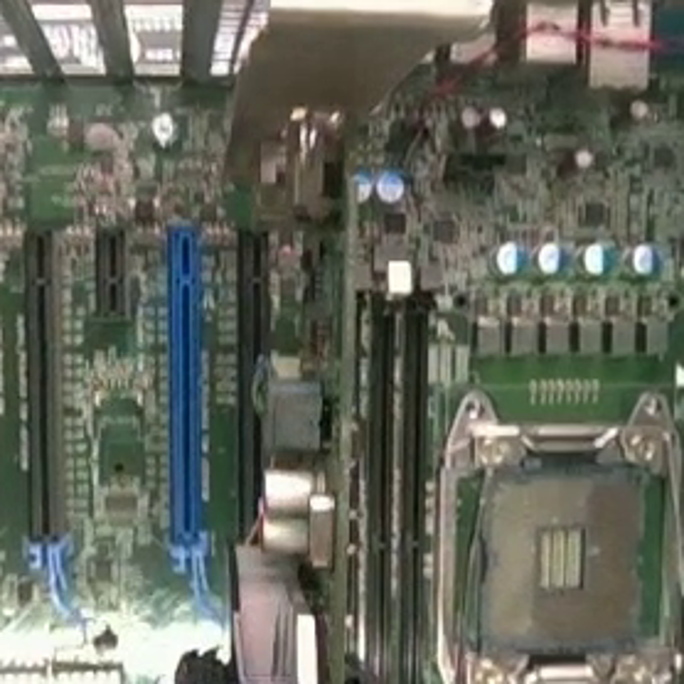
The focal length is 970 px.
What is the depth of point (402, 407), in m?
0.292
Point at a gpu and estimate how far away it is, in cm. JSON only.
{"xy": [271, 655], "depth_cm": 13.2}
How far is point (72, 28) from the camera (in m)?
0.230
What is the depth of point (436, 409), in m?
0.294
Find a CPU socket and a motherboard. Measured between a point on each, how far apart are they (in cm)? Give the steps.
CPU socket: pixel (557, 564), depth ≈ 30.0 cm
Motherboard: pixel (109, 429), depth ≈ 29.0 cm
Gap in the image plane ≈ 14.4 cm
Depth gap = 30.0 − 29.0 = 1.0 cm
Total distance = √(gap in the image plane² + depth gap²) = √(14.4² + 1.0²) = 14.4 cm
